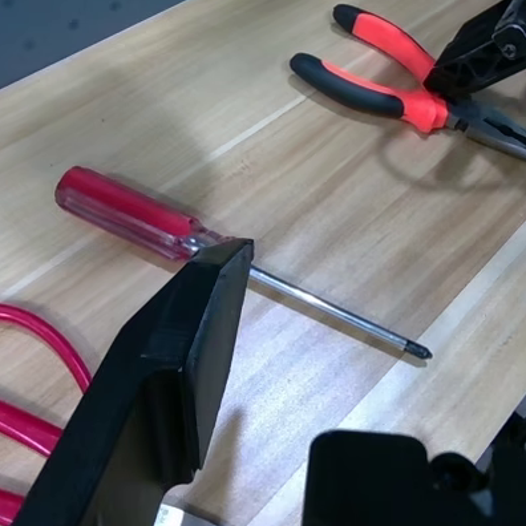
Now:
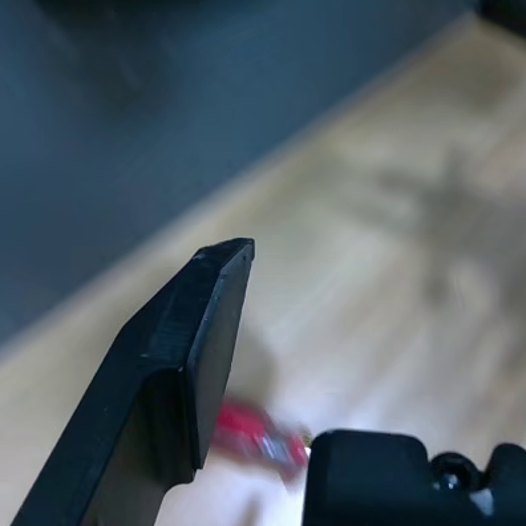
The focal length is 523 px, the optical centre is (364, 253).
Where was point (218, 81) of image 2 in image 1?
out of view
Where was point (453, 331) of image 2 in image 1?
[399, 173]
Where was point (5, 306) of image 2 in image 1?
out of view
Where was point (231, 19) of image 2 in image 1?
out of view
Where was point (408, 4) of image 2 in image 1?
out of view
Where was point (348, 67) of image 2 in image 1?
out of view
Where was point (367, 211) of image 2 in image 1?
[325, 48]
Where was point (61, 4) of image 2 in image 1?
out of view
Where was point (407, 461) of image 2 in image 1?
on the gripper
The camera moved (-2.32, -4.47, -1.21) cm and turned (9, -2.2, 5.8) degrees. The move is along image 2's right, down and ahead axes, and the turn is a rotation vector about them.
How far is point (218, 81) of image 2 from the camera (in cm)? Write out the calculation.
Same point in image 1: out of view, so can't triangulate
Depth ≈ 28.5 cm
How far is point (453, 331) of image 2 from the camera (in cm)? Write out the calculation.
Same point in image 1: (399, 173)
Lens distortion: small
With the camera's turn undone = (399, 173) rotated by (-9, 2.2, -5.8) degrees = (415, 251)
Shift in y = 251 - 331 = -80 px
Pixels from centre = 251 - 253 = -2 px
Depth = (focal length * move down - pixels from centre * move ahead) / shift = (523 * (-4.47) - (-2) * (-1.21)) / (-80) = (-2337.81 - 2.42) / (-80) = -2340.23 / (-80) = 29.3 cm
